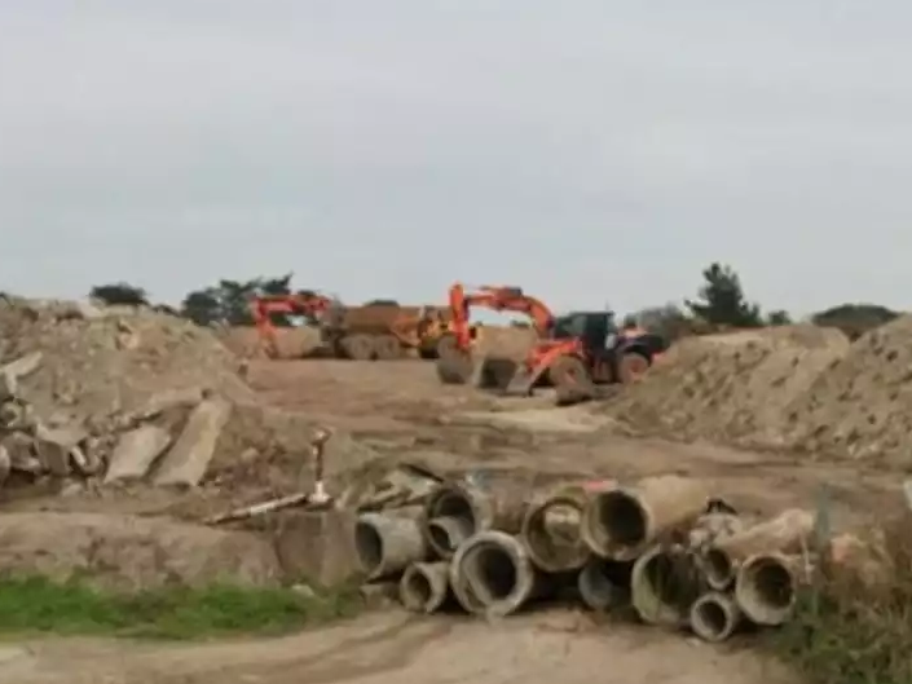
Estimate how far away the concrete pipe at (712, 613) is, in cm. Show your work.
Edge pixels: (687, 616), (743, 616)
Real span: about 33.2 cm
Apparent span = 743 - 687 = 56 px
Focal length: about 1710 px
Depth = focal length * real span / apparent span = 1710 * 33.2 / 56 = 1013.8 cm
